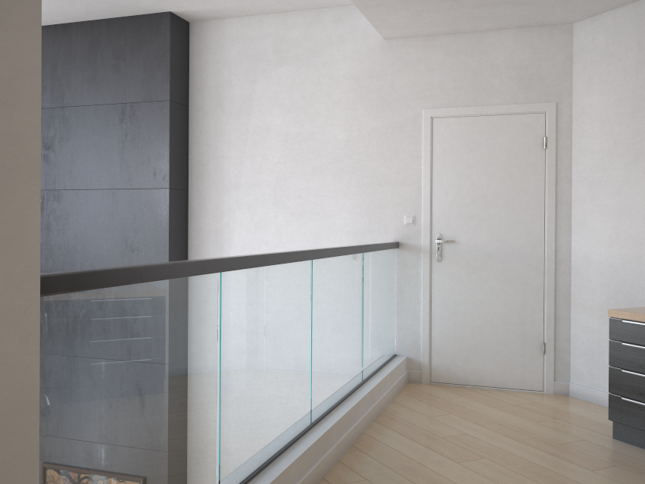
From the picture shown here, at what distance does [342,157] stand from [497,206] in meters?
1.28

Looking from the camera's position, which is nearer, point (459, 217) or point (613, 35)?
point (613, 35)

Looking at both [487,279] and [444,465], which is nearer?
[444,465]

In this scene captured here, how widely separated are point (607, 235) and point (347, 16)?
2.61 meters

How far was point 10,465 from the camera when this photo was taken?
4.48 feet

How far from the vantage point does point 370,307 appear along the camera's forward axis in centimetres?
454

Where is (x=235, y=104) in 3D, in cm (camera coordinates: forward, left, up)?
(572, 74, 118)

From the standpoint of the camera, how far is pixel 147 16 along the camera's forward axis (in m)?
5.61

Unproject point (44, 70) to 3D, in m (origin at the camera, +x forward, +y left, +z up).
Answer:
(5.95, 2.49, 1.54)

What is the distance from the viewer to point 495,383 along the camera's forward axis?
5.09m

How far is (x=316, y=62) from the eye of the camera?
18.0 feet

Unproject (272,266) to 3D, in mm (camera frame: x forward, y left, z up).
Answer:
(2906, 215, -108)

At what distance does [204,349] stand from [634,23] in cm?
368

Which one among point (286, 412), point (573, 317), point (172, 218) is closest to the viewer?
point (286, 412)

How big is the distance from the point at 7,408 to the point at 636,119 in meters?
4.22

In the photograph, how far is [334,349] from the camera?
3.77 m

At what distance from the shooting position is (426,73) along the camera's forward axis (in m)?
5.20

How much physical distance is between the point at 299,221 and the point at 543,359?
217 centimetres

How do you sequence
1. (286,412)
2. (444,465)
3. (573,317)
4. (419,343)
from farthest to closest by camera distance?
(419,343)
(573,317)
(444,465)
(286,412)

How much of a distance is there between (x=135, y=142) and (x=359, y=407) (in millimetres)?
3080

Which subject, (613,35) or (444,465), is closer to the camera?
(444,465)

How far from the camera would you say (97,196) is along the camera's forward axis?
580cm

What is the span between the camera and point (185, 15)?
5.65 meters
